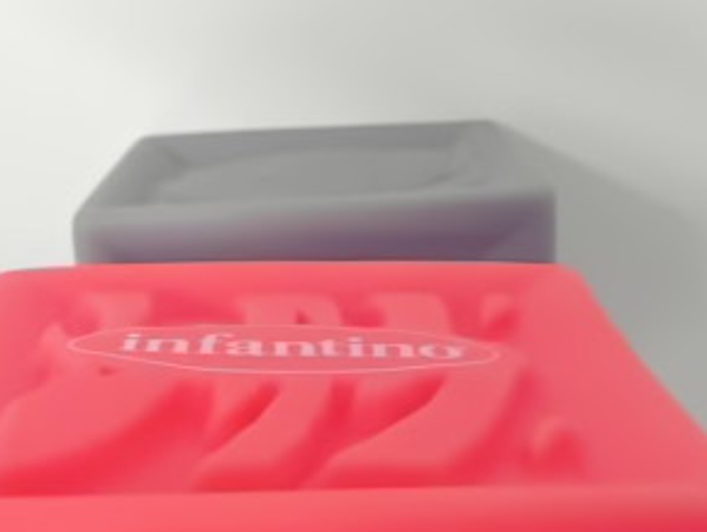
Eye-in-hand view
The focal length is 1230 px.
range to the grey cube at pixel x=320, y=194 = 14.0 centimetres
viewer distance to pixel x=393, y=394 = 8.5 centimetres
pixel x=86, y=452 vs pixel x=71, y=91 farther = Pixel x=71, y=91
pixel x=98, y=416 compared to pixel x=705, y=416, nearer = Pixel x=98, y=416
farther from lens, pixel x=669, y=372 or pixel x=106, y=374 = Pixel x=669, y=372
d(pixel x=393, y=394, the grey cube at pixel x=320, y=194) = 5.8 centimetres
